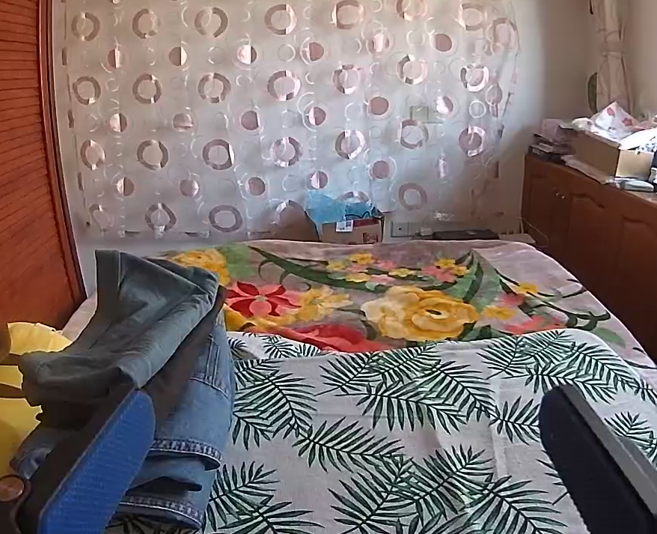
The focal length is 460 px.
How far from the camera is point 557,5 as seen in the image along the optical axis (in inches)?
77.08

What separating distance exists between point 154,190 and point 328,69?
3.286 ft

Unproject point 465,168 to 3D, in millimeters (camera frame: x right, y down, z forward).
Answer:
(673, -489, 2191)

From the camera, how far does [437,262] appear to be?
149.9cm

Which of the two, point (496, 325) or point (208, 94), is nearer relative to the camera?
point (496, 325)

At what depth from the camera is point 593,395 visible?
0.473 metres

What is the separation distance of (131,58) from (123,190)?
639mm

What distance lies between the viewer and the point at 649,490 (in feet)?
0.208

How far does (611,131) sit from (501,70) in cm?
64.2

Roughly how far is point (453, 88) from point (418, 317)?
4.480 feet

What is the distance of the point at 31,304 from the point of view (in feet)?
3.287

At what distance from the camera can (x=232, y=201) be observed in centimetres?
217.4

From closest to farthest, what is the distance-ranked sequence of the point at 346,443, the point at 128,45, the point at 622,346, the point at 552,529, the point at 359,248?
1. the point at 552,529
2. the point at 346,443
3. the point at 622,346
4. the point at 359,248
5. the point at 128,45

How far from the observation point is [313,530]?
1.112 ft

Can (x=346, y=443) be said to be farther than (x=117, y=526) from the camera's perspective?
Yes

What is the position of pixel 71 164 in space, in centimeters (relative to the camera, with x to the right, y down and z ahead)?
(-127.6, -50.2, 200.3)

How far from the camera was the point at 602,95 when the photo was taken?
1.864 m

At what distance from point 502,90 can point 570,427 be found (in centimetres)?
233.1

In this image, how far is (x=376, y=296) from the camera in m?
1.303

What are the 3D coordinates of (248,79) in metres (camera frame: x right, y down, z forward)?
(-0.369, -0.854, 1.974)

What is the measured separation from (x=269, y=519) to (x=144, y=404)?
302mm

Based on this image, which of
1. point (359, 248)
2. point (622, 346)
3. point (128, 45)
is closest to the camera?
point (622, 346)

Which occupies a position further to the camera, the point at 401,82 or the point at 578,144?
the point at 401,82
